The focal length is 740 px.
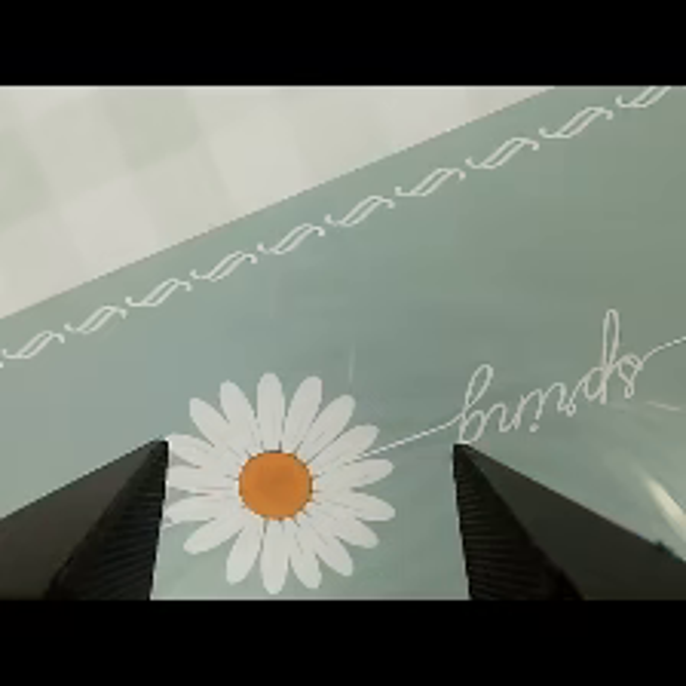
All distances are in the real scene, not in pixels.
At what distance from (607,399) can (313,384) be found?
14.5 centimetres

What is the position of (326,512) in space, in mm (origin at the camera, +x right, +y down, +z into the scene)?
(4, 82, 380)

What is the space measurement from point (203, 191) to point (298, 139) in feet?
0.17

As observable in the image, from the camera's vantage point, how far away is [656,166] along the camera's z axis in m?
0.34

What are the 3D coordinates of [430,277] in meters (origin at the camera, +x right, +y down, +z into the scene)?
(0.053, -0.037, 0.352)

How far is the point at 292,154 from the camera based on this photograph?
34.2 centimetres

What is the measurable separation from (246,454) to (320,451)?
37 millimetres

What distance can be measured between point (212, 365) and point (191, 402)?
0.073 ft

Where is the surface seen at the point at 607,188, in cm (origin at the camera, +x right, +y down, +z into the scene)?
(13.4, -7.7, 34.0)

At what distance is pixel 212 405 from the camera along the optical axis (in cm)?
37.0

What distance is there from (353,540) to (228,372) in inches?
4.32

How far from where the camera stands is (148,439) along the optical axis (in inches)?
14.70

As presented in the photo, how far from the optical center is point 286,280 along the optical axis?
13.96 inches

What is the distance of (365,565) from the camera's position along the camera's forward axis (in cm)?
38.5

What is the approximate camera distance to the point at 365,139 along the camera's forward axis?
1.113ft

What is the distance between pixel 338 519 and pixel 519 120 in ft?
0.70

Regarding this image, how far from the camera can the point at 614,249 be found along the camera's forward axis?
346mm

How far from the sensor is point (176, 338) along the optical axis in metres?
0.36
